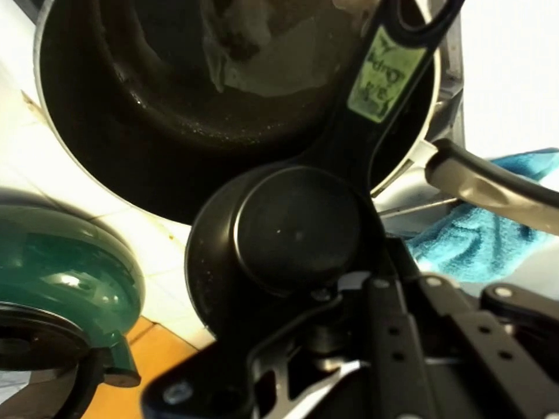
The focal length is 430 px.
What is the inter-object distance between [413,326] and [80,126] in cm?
19.6

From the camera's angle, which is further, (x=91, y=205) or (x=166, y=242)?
(x=166, y=242)

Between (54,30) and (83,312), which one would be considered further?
(83,312)

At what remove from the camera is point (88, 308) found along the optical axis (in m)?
0.411

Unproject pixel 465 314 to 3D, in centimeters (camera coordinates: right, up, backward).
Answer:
(4.5, -2.6, -10.1)

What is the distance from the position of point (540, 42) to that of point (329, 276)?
26.0cm

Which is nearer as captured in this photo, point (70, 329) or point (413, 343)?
point (413, 343)

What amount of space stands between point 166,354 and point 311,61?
0.445 metres

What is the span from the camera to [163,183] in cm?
27.2

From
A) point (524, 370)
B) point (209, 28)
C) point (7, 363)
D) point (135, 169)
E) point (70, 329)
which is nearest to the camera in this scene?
point (524, 370)

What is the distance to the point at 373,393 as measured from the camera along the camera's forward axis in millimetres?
75

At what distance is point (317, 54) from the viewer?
30.1cm

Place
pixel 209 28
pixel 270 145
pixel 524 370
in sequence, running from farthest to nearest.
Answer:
pixel 270 145, pixel 209 28, pixel 524 370

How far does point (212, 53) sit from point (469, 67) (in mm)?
193

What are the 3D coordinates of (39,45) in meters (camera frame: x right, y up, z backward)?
(-0.091, 0.063, -0.170)

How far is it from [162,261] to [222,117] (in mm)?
228

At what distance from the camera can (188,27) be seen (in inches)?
11.04

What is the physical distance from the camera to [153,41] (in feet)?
0.916

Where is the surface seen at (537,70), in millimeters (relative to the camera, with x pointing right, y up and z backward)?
(203, 110, -324)

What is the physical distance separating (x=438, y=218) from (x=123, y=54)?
32.4cm

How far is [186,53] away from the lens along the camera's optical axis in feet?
0.953

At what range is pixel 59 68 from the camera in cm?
19.8

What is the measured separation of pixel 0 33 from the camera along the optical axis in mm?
291
